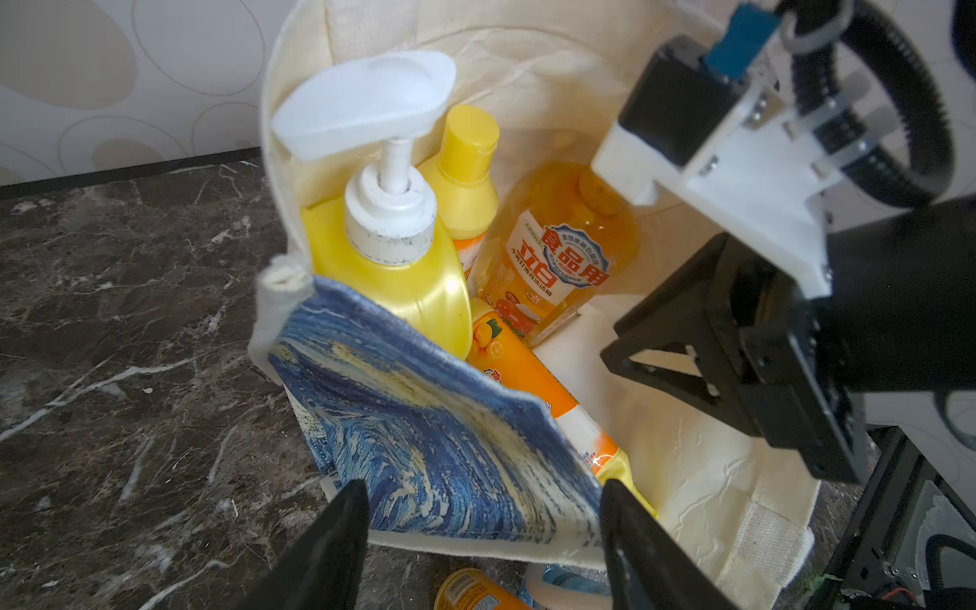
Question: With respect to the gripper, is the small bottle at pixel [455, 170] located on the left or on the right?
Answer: Easy: left.

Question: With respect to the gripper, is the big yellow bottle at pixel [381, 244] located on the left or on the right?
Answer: Easy: left.

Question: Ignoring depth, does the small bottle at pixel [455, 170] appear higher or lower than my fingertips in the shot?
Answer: In the shot, the small bottle at pixel [455, 170] appears higher than the fingertips.

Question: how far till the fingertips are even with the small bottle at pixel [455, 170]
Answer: Roughly 11.2 centimeters.

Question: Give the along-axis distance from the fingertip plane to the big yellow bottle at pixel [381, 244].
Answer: 6.3 centimeters forward.

